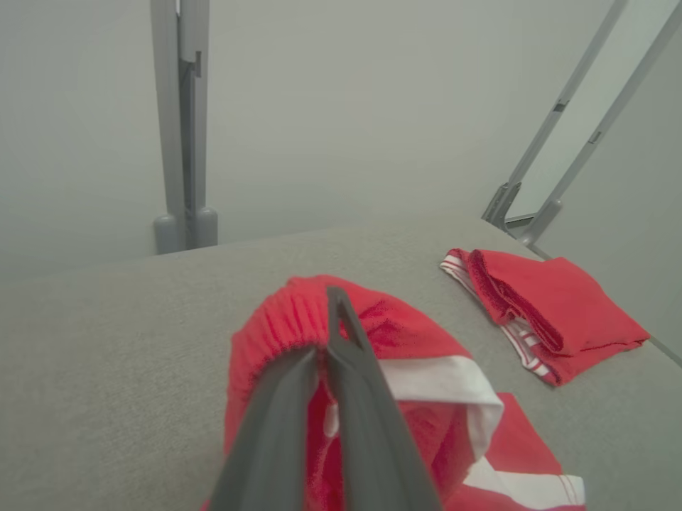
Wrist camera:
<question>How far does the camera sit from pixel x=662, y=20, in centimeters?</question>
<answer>83.7</answer>
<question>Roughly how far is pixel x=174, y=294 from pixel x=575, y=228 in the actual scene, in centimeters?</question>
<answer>115.0</answer>
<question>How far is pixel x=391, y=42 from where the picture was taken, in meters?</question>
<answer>0.636</answer>
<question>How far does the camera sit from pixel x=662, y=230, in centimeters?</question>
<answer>88.4</answer>
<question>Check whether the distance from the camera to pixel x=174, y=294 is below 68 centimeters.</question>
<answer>Yes</answer>
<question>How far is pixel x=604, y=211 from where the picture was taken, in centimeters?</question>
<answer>99.4</answer>
